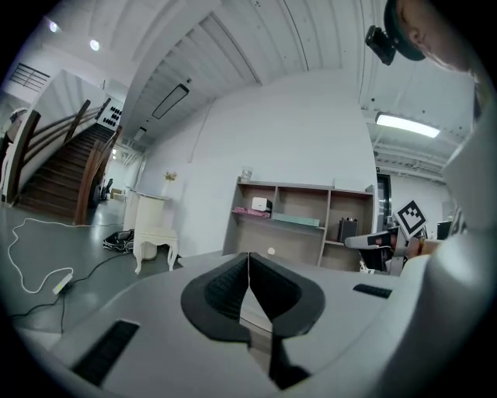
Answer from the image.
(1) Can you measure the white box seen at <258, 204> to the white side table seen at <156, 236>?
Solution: 93.6 cm
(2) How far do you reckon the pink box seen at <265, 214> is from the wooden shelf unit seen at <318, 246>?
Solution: 40.0 cm
